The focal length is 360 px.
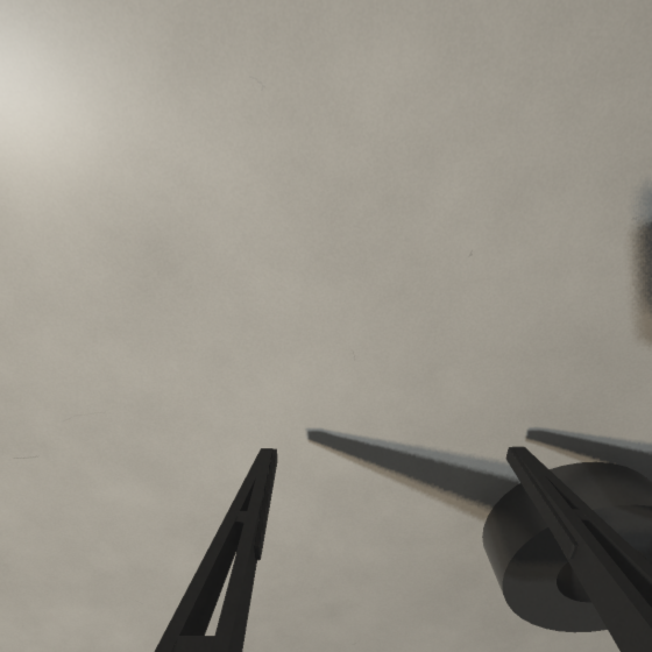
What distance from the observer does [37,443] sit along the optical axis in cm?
13.4

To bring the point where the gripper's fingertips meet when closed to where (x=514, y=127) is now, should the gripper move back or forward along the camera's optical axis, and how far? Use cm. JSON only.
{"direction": "back", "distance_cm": 2.3}

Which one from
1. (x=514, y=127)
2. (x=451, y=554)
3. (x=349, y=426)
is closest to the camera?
(x=514, y=127)

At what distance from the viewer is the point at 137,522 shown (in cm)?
15.0

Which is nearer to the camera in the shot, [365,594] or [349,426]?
[349,426]

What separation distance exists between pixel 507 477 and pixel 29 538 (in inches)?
7.94

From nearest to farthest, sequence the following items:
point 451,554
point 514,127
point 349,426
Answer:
point 514,127 < point 349,426 < point 451,554

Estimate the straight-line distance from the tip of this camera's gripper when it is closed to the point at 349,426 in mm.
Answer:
19

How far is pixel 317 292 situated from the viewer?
4.32 inches

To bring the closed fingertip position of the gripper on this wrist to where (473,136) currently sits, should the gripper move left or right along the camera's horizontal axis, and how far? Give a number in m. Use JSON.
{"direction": "right", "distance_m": 0.017}

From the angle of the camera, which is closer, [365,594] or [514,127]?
[514,127]

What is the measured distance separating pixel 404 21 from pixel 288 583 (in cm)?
21.0

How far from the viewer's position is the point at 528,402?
12.4 cm

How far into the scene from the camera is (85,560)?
16.0 cm

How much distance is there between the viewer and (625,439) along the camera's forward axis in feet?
0.427

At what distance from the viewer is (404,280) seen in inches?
4.25

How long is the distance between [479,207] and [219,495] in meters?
0.139

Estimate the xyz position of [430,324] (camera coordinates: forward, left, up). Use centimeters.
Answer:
(11.3, -3.3, 0.1)

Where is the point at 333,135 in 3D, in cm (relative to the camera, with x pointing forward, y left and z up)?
(9.3, -0.2, 5.0)

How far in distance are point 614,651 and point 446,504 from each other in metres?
0.142

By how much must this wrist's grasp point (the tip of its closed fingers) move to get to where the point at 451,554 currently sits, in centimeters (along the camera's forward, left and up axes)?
(4.0, -3.3, -5.9)

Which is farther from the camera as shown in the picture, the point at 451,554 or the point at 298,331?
the point at 451,554

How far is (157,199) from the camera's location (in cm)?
10.0

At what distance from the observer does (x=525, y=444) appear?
0.132 m

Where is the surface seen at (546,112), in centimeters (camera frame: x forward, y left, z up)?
(9.0, -5.6, 5.4)

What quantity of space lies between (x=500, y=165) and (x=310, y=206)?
0.170 feet

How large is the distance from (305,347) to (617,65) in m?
0.109
